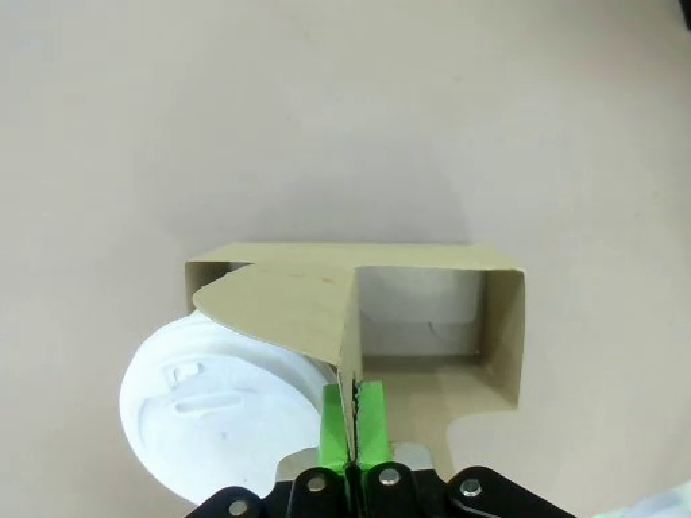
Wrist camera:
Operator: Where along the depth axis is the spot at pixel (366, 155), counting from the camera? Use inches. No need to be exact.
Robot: It's roughly 14 in from the lens.
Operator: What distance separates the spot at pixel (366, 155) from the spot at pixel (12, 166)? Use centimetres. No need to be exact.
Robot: 28 cm
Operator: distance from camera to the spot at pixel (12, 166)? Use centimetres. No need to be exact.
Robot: It's 33 cm away.
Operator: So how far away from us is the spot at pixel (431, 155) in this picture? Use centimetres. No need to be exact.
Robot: Depth: 35 cm.
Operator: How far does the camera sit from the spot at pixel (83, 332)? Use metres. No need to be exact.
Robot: That's 0.34 m.
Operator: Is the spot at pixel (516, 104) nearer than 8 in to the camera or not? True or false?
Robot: false
